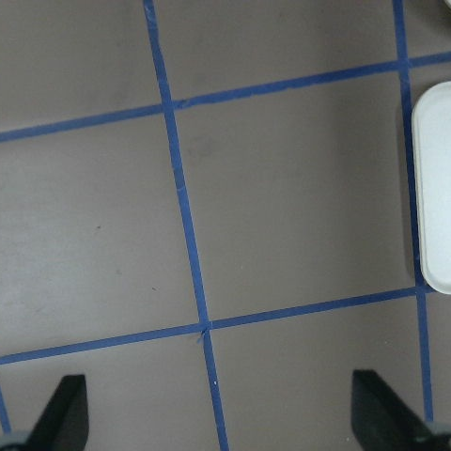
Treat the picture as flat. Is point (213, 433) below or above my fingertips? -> below
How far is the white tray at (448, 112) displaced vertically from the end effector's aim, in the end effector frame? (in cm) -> up by 14.7 cm
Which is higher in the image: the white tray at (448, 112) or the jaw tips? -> the white tray at (448, 112)
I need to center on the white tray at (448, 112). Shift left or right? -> right
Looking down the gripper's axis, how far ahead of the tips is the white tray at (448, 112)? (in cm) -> 29.4 cm
